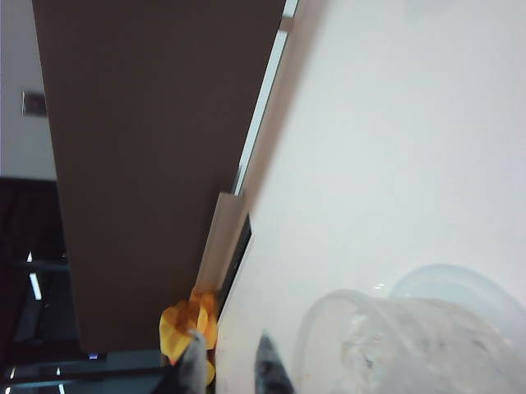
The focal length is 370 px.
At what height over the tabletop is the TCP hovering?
16.5 cm
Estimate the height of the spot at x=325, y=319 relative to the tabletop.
6.7 cm
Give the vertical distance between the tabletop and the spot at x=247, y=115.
3.2 cm
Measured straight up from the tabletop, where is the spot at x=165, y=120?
16.7 cm
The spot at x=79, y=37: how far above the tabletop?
28.7 cm
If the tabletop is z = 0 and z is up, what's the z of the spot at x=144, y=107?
20.0 cm
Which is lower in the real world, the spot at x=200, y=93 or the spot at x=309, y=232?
the spot at x=309, y=232
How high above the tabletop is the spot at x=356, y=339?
5.4 cm
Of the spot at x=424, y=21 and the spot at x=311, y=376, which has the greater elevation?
the spot at x=311, y=376
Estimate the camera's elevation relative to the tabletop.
18.9 cm
